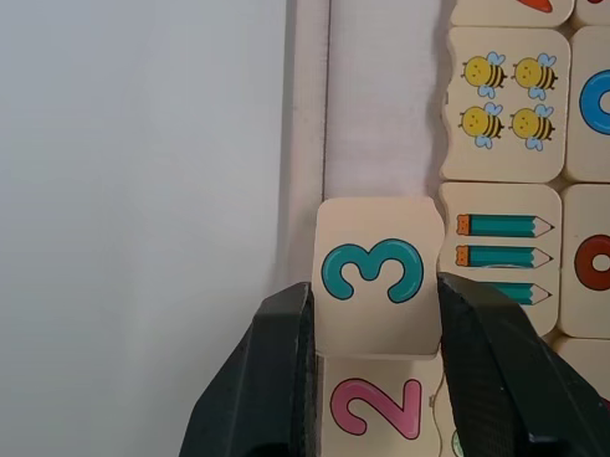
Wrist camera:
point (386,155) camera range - 11.7 cm
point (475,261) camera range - 11.2 cm
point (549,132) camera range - 11.1 cm
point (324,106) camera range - 12.0 cm
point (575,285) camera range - 11.0 cm
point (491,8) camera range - 11.3 cm
